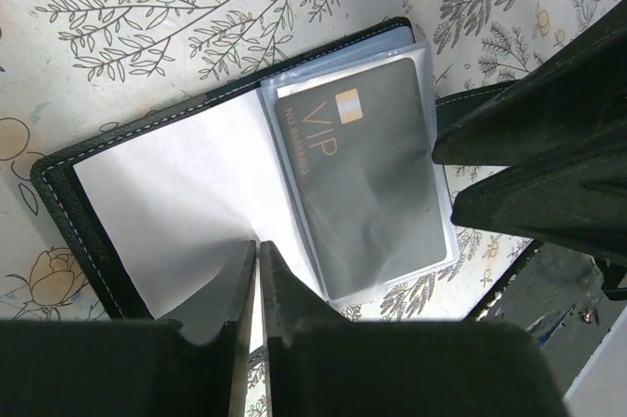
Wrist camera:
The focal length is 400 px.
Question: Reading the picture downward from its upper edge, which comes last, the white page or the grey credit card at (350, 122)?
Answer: the white page

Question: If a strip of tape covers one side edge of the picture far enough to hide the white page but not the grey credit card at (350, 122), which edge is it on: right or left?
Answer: left

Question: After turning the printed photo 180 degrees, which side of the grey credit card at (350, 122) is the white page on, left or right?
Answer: right

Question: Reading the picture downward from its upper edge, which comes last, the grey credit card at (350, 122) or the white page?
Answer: the white page

